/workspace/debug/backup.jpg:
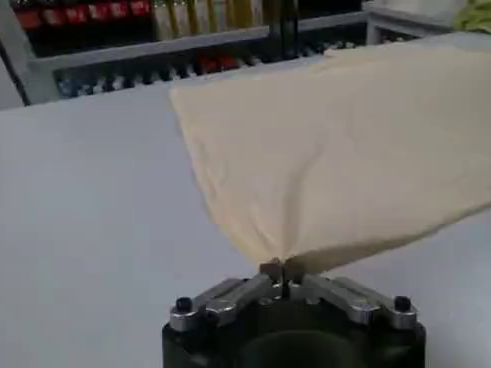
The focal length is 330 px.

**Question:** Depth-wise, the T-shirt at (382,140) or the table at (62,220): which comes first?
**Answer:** The table.

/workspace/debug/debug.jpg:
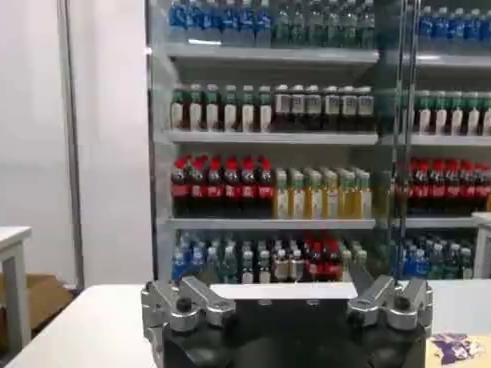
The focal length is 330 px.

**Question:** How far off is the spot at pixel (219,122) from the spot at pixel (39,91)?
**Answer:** 1.230 m.

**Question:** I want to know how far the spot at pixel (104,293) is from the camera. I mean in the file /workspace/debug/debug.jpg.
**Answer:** 0.596 m.

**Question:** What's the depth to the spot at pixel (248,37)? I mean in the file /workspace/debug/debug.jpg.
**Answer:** 1.383 m.

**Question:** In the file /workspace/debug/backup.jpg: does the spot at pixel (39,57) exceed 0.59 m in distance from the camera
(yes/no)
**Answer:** Yes.

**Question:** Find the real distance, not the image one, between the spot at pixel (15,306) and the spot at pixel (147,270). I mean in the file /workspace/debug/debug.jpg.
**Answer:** 1.043 m.

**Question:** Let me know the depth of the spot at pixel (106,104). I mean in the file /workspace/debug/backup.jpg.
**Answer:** 0.550 m.

